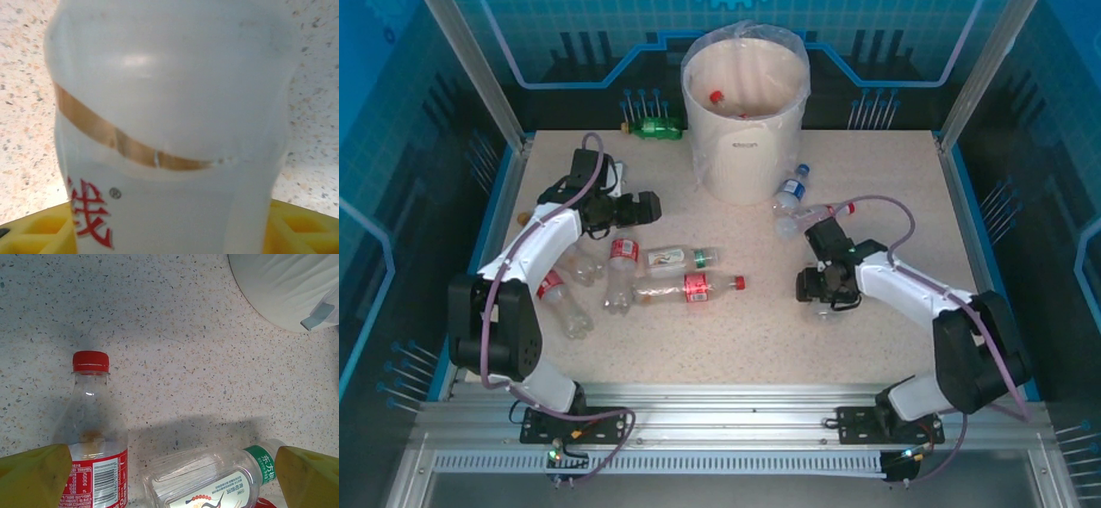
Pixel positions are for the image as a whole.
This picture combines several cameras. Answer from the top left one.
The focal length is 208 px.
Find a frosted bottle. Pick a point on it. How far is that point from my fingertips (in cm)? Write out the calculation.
Where the fingertips would meet: pixel (173, 206), depth ≈ 9.3 cm
Frosted bottle: pixel (169, 122), depth ≈ 11.6 cm
Ahead = object depth − fingertip depth = 11.6 − 9.3 = 2.3 cm
Right of the fingertips ≈ -0.2 cm
Down from the fingertips ≈ -3.9 cm
Straight-line distance = √(ahead² + right² + down²) = √(2.3² + (-0.2)² + (-3.9)²) = 4.5 cm
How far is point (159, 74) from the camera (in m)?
0.115
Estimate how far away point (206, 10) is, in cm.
10.7
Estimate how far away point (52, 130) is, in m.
0.130
